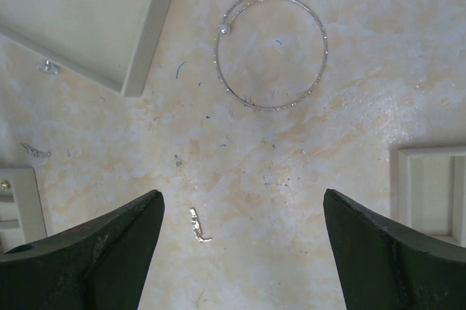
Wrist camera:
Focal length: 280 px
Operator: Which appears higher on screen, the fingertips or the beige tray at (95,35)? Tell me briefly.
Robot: In the camera image, the beige tray at (95,35) appears higher than the fingertips.
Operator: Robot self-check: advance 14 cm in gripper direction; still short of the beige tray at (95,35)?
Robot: Yes.
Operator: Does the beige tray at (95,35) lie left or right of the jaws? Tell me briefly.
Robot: Easy: left.
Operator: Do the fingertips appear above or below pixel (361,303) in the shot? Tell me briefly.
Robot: In the shot, the fingertips are above pixel (361,303).
